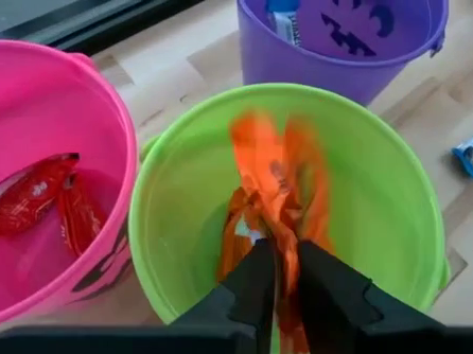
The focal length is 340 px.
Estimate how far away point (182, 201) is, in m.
0.210
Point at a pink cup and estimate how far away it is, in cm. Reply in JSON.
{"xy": [16, 102], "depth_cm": 20.8}
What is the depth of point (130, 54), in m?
0.327
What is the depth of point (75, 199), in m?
0.244
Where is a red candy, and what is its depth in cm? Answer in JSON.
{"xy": [14, 205], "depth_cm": 23.9}
